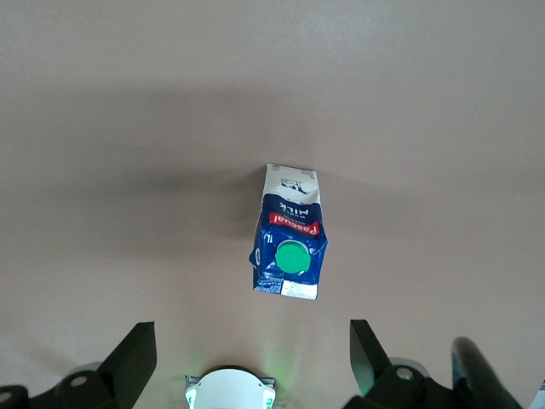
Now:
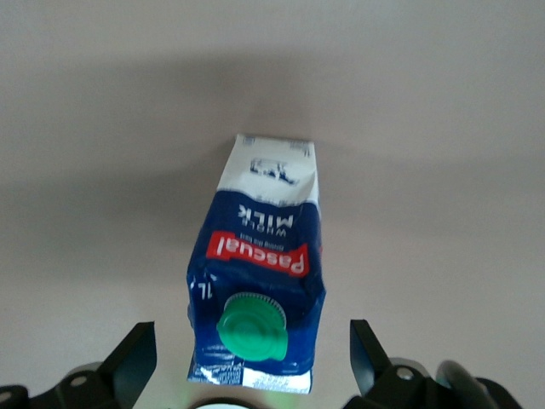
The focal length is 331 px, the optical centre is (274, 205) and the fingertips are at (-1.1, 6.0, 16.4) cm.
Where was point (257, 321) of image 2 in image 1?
[295, 252]
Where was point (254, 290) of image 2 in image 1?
[293, 240]
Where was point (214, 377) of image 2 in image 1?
[267, 288]
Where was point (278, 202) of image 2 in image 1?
[299, 202]
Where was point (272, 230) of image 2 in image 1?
[297, 215]
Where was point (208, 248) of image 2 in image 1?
[269, 219]
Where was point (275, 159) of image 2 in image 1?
[294, 180]
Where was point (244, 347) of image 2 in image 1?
[288, 265]
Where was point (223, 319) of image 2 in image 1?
[278, 252]
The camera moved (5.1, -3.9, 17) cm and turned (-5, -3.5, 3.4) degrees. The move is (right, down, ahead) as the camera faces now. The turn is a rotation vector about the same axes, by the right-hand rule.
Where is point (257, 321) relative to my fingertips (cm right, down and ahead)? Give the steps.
Same point in image 1: (295, 252)
Lens distortion: small
Without the rotation = (295, 252) rotated by (5, 3.5, -3.4) degrees = (317, 221)
Parallax in y = 221 - 321 = -100 px
Pixels from centre = 221 - 205 = 16 px
Depth = (focal length * move down - pixels from centre * move ahead) / parallax = (331 * (-3.9) - 16 * 17) / (-100) = (-1290.9 - 272) / (-100) = -1562.9 / (-100) = 15.6 cm
Right of the camera = (x - centre x) * depth / focal length = (257 - 274) * 15.6 / 331 = -0.8 cm
Down from the camera = (y - centre y) * depth / focal length = (321 - 205) * 15.6 / 331 = 5.5 cm
Offset = (right, down, depth) - fingertips = (-0.8, 5.5, 15.6) - (-1.1, 6.0, 16.4) = (0.3, -0.5, -0.8) cm
Would the fingertips close on that exact spot? yes
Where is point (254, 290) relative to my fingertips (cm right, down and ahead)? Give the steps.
Same point in image 1: (293, 240)
Lens distortion: small
Without the rotation = (293, 240) rotated by (5, 3.5, -3.4) degrees = (314, 209)
Parallax in y = 209 - 290 = -81 px
Pixels from centre = 209 - 205 = 4 px
Depth = (focal length * move down - pixels from centre * move ahead) / parallax = (331 * (-3.9) - 4 * 17) / (-81) = (-1290.9 - 68) / (-81) = -1358.9 / (-81) = 16.8 cm
Right of the camera = (x - centre x) * depth / focal length = (254 - 274) * 16.8 / 331 = -1.0 cm
Down from the camera = (y - centre y) * depth / focal length = (290 - 205) * 16.8 / 331 = 4.3 cm
Offset = (right, down, depth) - fingertips = (-1.0, 4.3, 16.8) - (-1.1, 6.0, 16.4) = (0.1, -1.7, 0.4) cm
Would the fingertips close on that exact spot? maybe
